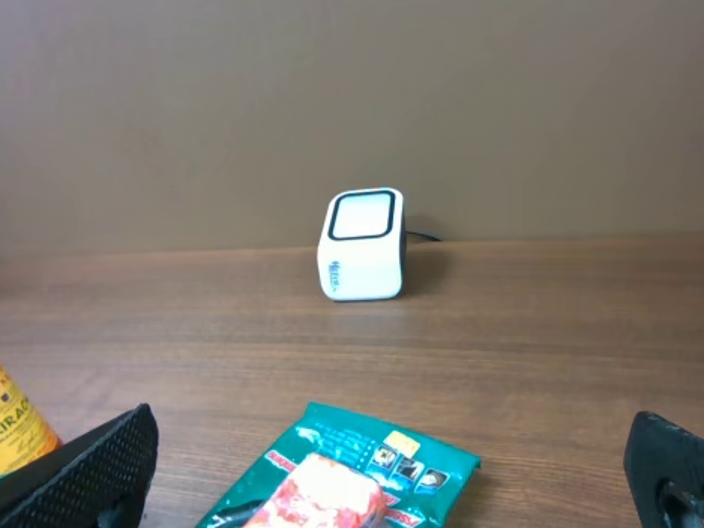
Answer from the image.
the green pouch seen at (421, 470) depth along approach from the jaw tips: 140 mm.
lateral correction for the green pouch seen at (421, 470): Right.
